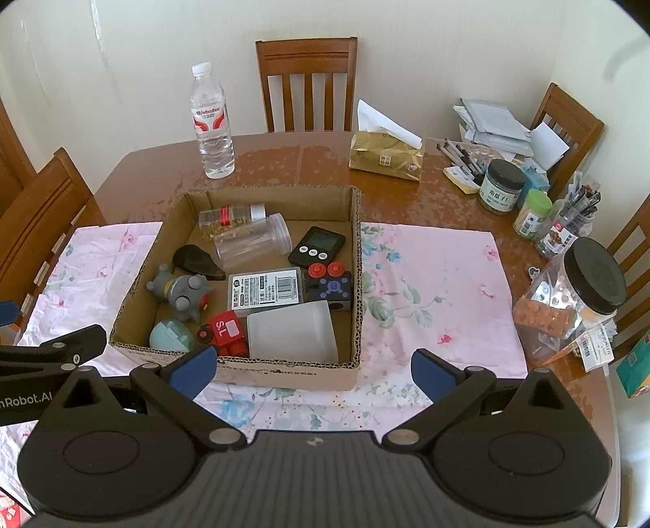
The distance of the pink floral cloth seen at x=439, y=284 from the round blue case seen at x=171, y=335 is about 0.33 m.
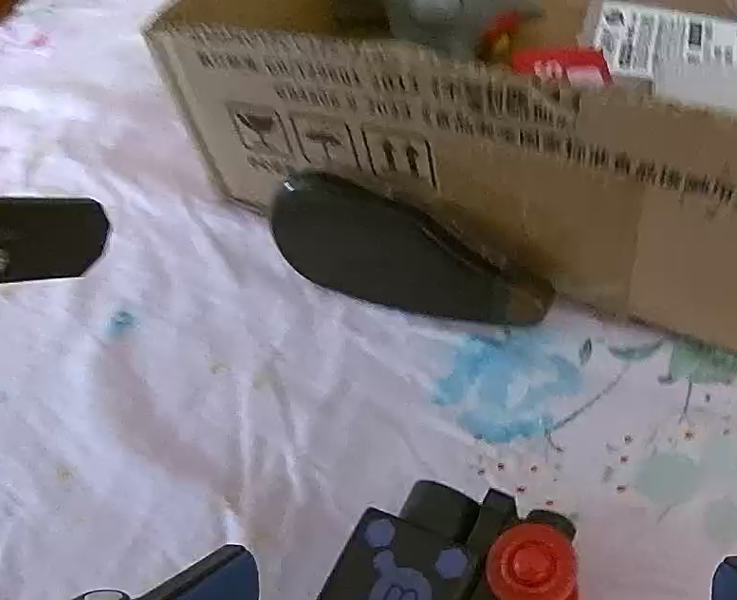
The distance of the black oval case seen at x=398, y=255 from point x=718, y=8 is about 0.18 m.
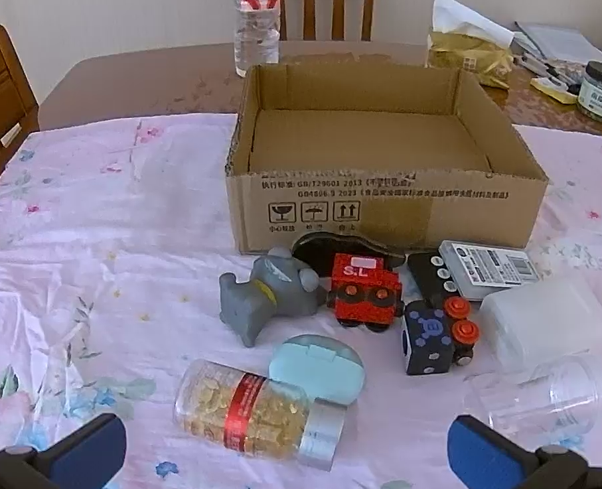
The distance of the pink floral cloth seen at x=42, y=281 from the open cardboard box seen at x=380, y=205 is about 0.28 m.
